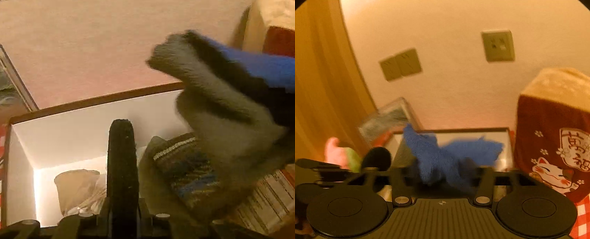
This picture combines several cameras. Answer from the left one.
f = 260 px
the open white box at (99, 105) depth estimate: 0.350m
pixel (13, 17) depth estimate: 0.372m
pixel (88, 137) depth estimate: 0.379m
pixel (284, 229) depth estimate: 0.205m
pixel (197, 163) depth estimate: 0.362m
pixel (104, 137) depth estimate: 0.390m
